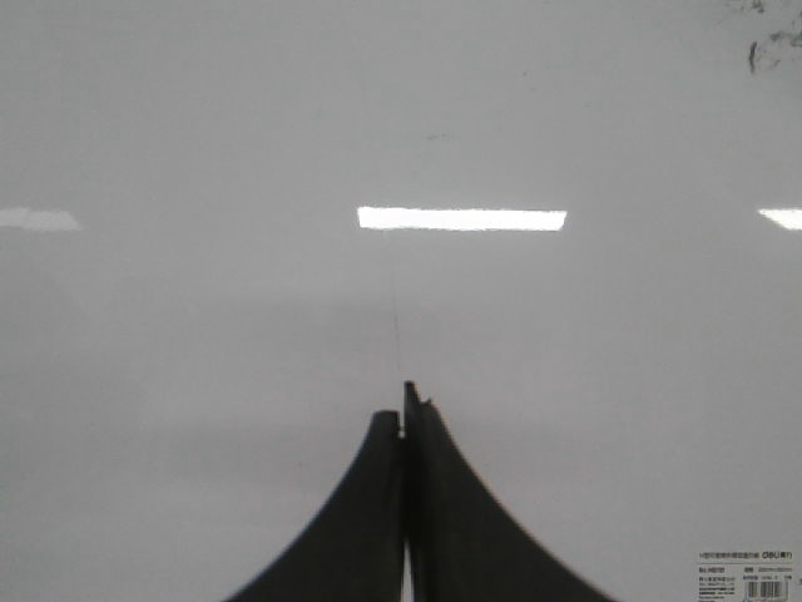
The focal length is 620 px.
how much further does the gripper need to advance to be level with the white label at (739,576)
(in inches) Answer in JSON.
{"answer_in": 5.8}
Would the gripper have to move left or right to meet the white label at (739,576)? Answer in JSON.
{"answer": "right"}
